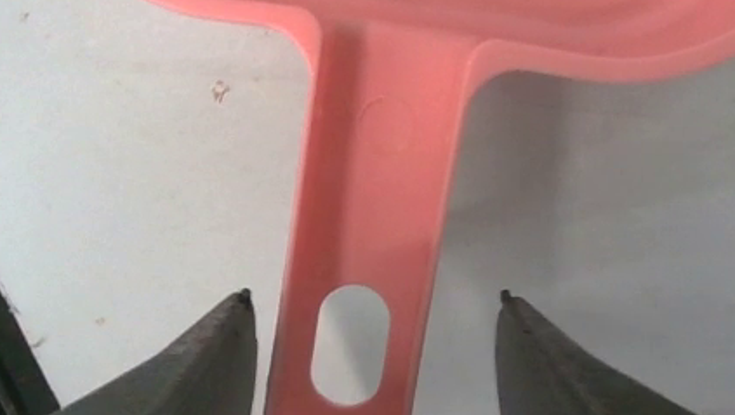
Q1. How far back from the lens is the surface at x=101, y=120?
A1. ~16.8 centimetres

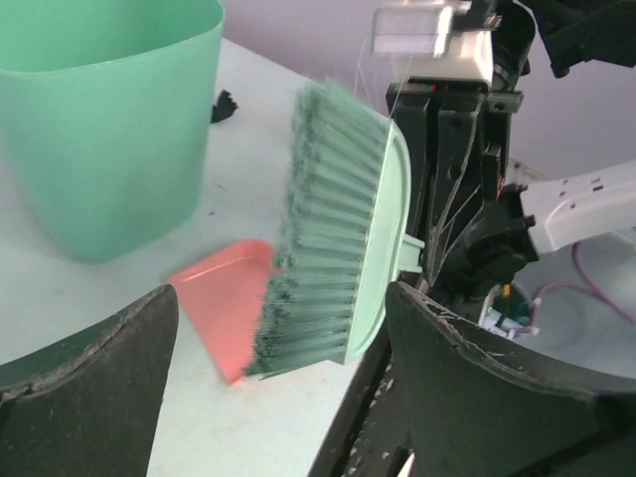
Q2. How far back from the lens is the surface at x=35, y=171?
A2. ~33.6 centimetres

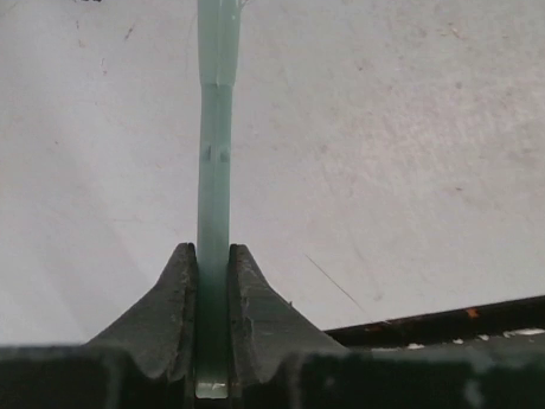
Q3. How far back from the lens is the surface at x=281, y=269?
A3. ~37.9 centimetres

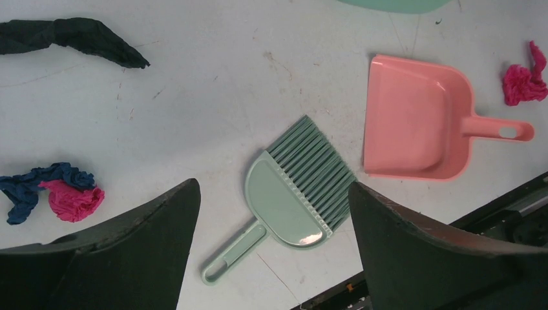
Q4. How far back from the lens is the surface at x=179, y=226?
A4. ~12.0 centimetres

